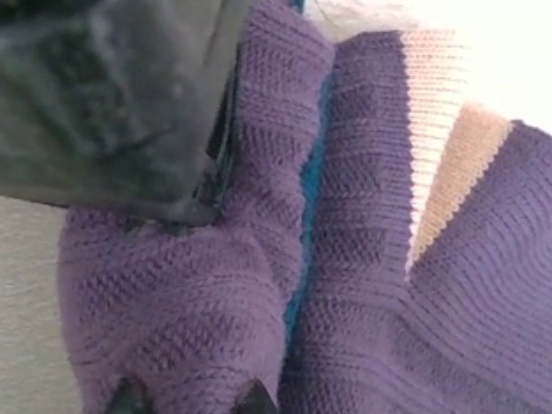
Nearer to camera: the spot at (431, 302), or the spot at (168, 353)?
The spot at (168, 353).
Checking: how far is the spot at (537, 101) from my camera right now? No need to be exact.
7 in.
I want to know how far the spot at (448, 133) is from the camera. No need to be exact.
6 in.
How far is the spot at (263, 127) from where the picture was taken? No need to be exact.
5 in.
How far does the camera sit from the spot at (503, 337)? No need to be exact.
6 in.
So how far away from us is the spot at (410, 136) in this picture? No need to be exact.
5 in.
